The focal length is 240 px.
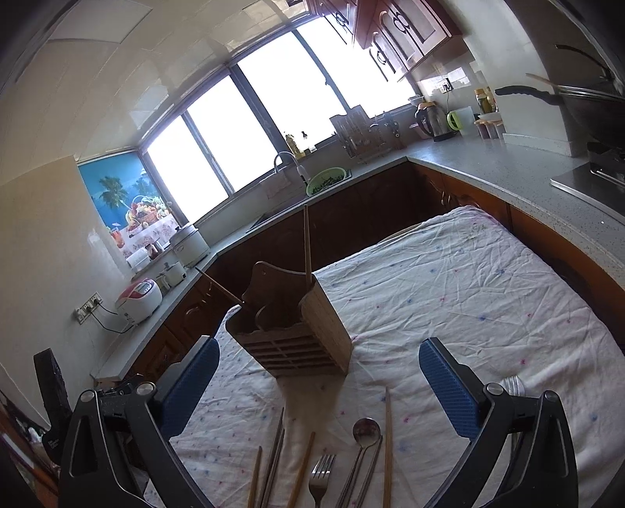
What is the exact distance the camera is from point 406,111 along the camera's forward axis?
1457 mm

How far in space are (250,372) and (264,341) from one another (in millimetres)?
159

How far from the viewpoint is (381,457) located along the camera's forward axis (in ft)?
0.656

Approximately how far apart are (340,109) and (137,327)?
2.248 m

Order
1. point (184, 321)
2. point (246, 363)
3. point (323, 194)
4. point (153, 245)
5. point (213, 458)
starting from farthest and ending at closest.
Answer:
point (153, 245) → point (323, 194) → point (184, 321) → point (246, 363) → point (213, 458)

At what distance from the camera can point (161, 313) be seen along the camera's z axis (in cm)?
110.3

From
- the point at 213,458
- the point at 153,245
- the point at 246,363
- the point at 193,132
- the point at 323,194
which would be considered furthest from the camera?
the point at 193,132

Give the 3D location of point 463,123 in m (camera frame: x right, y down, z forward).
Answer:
(0.752, -0.748, 0.910)

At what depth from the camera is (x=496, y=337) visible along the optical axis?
240 millimetres

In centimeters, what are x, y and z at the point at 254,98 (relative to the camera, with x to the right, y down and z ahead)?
(-57.3, -154.0, 173.1)

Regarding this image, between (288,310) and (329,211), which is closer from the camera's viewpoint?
(288,310)

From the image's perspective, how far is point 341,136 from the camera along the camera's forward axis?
156.4cm

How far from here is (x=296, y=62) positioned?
154.4cm

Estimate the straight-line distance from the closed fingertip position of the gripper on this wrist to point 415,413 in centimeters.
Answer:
20.1

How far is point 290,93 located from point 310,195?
3.455 ft

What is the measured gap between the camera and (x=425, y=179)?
3.599 ft

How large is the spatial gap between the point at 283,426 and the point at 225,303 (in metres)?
1.415

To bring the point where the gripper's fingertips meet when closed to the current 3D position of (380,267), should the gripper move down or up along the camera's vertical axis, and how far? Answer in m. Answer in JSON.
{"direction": "up", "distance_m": 0.037}

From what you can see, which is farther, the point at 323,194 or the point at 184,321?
the point at 323,194

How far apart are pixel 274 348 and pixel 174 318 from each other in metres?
1.097

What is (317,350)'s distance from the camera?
31.6cm

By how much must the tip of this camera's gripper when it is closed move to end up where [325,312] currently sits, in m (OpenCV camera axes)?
(0.010, 0.024, 0.202)

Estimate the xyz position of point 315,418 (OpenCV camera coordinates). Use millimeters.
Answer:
(-3, 209, 290)

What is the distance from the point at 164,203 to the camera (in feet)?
7.152

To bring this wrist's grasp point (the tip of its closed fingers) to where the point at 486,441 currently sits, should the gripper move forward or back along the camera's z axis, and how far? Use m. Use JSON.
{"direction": "back", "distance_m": 0.089}

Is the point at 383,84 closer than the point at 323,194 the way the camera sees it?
No

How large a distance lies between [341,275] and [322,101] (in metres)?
1.845
